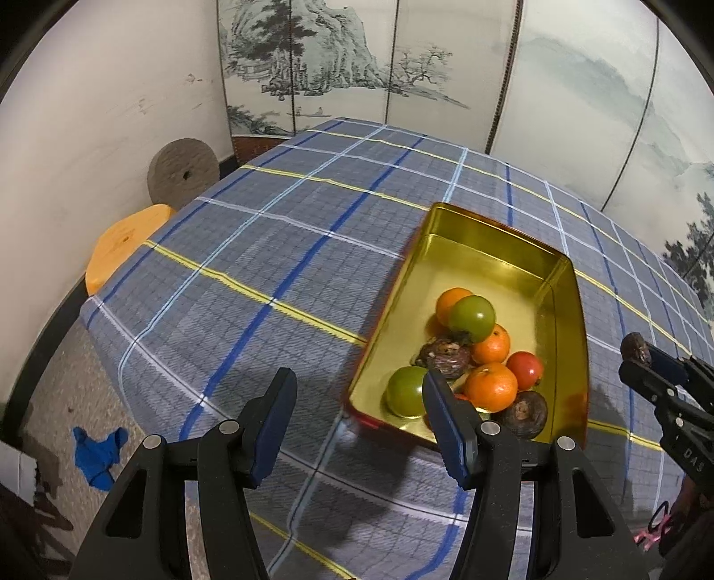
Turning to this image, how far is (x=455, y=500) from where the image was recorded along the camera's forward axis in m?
0.146

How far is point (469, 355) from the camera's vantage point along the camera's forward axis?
19.9cm

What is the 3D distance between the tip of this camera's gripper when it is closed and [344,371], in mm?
79

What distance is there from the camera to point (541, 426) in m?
0.153

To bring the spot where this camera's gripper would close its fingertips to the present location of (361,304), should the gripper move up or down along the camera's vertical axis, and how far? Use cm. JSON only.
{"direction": "up", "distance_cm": 3.2}

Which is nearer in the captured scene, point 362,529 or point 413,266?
point 362,529

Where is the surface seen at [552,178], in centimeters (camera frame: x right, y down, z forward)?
(68.2, -43.1, 70.8)

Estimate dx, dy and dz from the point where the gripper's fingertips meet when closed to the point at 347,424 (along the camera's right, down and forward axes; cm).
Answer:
(-0.7, 5.3, 5.1)

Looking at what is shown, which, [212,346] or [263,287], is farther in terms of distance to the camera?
[263,287]

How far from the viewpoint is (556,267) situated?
254 millimetres

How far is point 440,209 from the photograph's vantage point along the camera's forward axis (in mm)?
274

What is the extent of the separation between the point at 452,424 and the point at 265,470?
60 mm

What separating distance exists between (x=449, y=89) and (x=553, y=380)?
0.986 m

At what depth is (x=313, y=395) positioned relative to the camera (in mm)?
193

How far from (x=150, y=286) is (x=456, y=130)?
1.017 meters

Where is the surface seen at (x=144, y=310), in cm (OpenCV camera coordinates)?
(-22.5, 0.9, 22.6)

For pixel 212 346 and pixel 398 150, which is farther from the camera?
pixel 398 150

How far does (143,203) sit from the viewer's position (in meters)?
1.069

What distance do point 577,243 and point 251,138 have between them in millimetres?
1666

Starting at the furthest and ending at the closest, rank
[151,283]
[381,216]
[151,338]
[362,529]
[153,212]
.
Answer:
[153,212], [381,216], [151,283], [151,338], [362,529]

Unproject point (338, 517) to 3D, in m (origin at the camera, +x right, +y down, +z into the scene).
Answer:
(-0.012, 0.142, 0.139)

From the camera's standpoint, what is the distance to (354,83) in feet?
3.015

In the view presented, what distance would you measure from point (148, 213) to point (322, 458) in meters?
0.805

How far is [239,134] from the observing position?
134.7 cm

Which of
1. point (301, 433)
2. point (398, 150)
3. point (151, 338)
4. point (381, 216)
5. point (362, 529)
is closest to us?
point (362, 529)

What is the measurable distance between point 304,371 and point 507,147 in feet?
3.109

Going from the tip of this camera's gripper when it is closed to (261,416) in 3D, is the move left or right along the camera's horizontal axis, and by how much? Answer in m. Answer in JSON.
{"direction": "left", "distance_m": 0.031}
